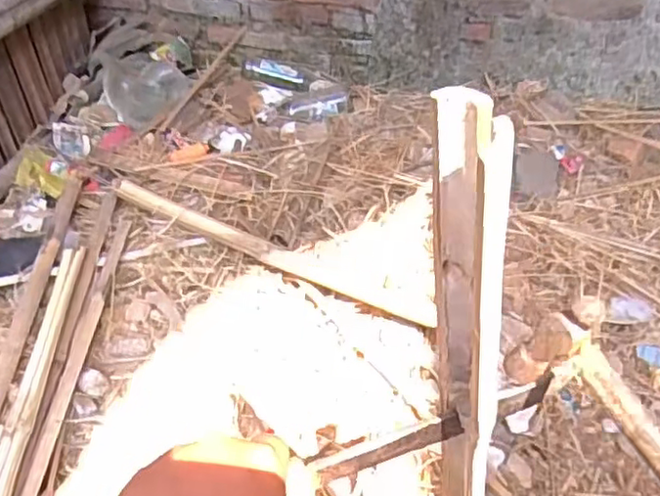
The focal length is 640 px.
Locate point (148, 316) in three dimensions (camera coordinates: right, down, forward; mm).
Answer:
(-315, 118, 1100)

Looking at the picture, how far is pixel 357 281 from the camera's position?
1128 mm

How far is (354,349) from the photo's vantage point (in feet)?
3.409

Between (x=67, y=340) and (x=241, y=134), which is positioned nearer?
(x=67, y=340)

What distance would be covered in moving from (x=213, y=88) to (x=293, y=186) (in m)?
0.535

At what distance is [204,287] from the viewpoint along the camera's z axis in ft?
3.729

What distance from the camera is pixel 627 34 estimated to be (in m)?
1.594

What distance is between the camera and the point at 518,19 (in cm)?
159.0

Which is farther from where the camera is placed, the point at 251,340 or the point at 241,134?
the point at 241,134

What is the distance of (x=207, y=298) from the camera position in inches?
44.17

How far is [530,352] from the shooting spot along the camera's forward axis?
0.413 m

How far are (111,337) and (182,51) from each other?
1014 mm

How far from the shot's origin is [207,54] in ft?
6.010

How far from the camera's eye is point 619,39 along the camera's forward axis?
5.251 ft

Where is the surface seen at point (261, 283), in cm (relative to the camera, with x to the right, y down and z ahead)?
(-12.2, 6.3, 113.4)

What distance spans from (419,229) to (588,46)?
77.5cm

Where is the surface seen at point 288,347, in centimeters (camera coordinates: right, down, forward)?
(-6.8, 16.5, 105.0)

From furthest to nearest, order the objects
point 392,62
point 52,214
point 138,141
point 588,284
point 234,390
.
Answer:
point 392,62 > point 138,141 > point 52,214 > point 588,284 > point 234,390

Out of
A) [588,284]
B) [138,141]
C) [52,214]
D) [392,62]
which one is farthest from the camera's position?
[392,62]

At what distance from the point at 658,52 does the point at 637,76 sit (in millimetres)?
73

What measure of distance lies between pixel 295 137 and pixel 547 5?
2.319 feet

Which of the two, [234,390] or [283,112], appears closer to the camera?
[234,390]

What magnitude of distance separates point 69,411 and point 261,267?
1.295ft
